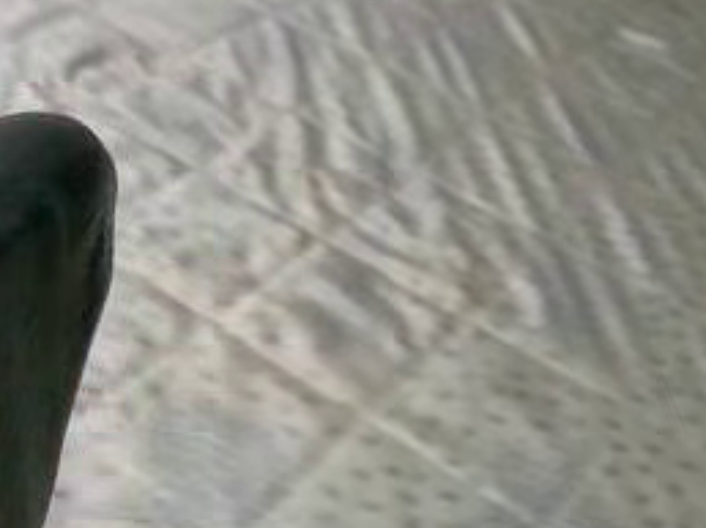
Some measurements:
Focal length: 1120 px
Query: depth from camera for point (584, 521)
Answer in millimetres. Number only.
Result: 523
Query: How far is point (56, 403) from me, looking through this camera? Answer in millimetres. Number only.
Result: 92
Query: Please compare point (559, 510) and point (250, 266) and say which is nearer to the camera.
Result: point (559, 510)
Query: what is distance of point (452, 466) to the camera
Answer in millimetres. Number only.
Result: 536
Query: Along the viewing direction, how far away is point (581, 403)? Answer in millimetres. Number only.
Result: 578
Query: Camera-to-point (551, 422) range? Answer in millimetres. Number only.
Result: 565
